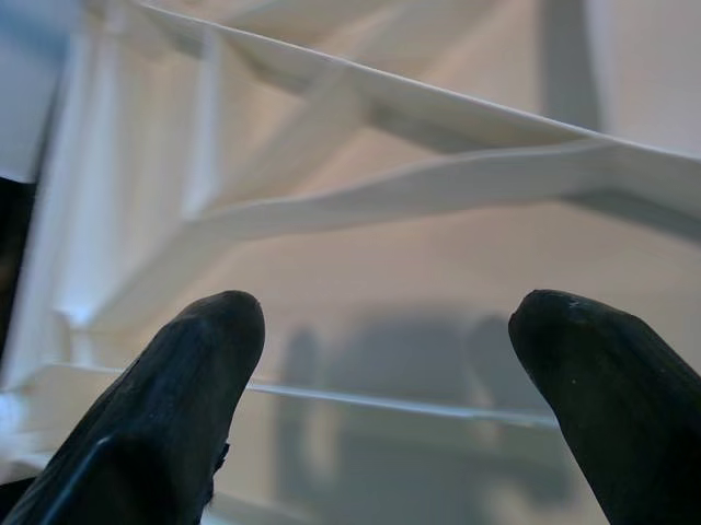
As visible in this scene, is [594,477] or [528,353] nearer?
[594,477]

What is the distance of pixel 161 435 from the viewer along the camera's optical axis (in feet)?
0.192

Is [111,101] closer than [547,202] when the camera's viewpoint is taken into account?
No

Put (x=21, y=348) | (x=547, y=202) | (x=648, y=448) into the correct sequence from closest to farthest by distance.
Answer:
(x=648, y=448)
(x=547, y=202)
(x=21, y=348)

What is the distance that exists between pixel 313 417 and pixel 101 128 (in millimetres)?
239

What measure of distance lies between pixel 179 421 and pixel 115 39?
1.012 ft

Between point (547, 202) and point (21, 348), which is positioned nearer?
point (547, 202)

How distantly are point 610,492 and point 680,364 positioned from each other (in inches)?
0.96

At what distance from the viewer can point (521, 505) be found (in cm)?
11.4

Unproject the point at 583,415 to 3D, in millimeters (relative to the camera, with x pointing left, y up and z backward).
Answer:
(-40, -28, -79)

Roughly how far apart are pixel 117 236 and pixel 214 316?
0.624 ft

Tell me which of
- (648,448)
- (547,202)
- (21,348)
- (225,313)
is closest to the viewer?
(648,448)

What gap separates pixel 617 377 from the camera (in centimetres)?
6.9

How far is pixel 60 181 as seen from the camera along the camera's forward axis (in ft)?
0.929

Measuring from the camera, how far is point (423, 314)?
0.469ft

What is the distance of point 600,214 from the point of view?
129 mm

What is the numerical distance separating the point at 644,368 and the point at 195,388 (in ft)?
0.221

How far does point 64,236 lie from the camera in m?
0.258

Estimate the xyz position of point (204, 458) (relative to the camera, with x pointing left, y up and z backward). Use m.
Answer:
(0.025, -0.032, -0.071)

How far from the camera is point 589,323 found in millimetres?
76

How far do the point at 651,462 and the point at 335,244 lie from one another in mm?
121

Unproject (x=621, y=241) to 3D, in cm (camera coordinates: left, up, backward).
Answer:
(-7.4, 0.6, -12.6)

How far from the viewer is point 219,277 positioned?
0.631ft
